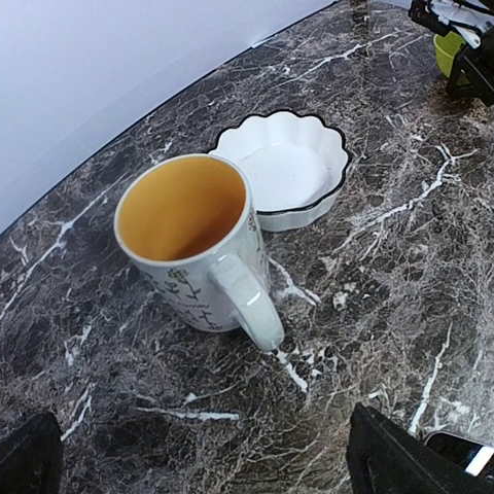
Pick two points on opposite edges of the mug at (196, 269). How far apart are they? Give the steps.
Real size ≈ 13.2 cm
Edges: (169, 158), (211, 330)
Size in pixels = √((211 − 169)² + (330 − 158)²) = 177 px
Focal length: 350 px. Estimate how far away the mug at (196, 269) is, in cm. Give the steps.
Depth = focal length × real size / size in pixels = 350 × 13.2 / 177 = 26.1 cm
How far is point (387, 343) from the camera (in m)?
0.24
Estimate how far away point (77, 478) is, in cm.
24.7
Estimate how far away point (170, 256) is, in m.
0.27
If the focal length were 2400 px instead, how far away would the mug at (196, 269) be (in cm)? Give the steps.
Depth = focal length × real size / size in pixels = 2400 × 13.2 / 177 = 179.0 cm
